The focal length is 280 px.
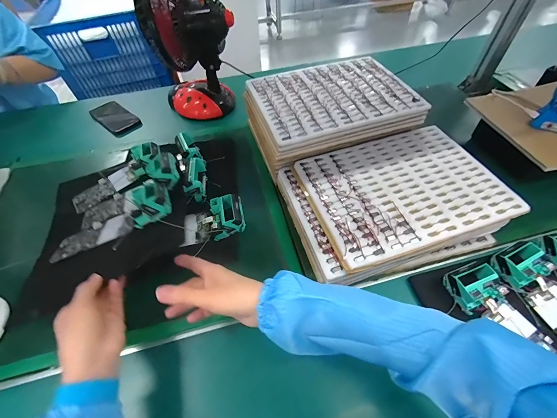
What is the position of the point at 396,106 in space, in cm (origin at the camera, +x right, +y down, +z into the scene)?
(22.9, -19.9, 53.3)

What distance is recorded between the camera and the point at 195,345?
412mm

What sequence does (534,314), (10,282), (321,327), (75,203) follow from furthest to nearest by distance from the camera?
(75,203), (10,282), (534,314), (321,327)

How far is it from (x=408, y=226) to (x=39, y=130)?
91.0cm

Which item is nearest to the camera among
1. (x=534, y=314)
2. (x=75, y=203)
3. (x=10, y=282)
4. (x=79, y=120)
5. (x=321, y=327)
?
(x=321, y=327)

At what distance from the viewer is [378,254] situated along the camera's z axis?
0.398 metres

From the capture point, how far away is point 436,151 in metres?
0.525

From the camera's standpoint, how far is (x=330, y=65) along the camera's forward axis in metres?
0.642

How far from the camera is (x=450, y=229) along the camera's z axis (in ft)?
1.370

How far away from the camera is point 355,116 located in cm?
52.2

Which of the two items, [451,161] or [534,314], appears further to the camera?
[451,161]

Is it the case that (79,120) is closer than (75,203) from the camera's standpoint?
No

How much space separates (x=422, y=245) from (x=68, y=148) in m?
0.793

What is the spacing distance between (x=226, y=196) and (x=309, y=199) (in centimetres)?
15.4

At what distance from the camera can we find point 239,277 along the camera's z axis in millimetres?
344

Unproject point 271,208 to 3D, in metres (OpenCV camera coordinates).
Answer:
(-0.014, 0.000, 0.550)

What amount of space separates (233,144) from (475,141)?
56.0 centimetres

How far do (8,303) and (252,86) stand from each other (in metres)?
0.579

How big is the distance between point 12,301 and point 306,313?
0.483 meters

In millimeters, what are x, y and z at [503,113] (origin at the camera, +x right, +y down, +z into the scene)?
(449, -191, 550)

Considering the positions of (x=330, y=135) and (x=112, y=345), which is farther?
(x=330, y=135)

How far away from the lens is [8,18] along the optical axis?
2.374 ft

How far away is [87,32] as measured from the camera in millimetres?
1070
